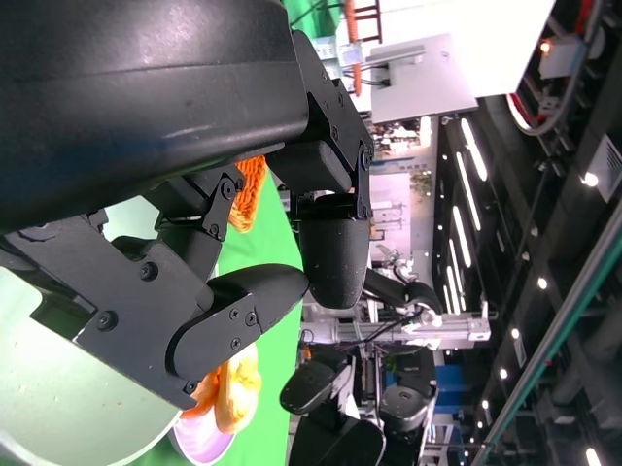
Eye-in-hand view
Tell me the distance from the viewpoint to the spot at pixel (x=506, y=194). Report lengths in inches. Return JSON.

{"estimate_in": 217.8}

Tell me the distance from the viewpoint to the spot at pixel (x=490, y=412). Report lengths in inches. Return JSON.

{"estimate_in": 219.9}

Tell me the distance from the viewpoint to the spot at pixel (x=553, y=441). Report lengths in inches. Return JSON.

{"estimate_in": 192.1}

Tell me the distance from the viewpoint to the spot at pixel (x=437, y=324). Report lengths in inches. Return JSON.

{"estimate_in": 98.3}

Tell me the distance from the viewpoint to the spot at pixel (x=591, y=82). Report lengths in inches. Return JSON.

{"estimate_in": 148.4}

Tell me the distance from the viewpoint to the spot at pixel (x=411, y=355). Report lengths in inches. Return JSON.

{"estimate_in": 123.4}

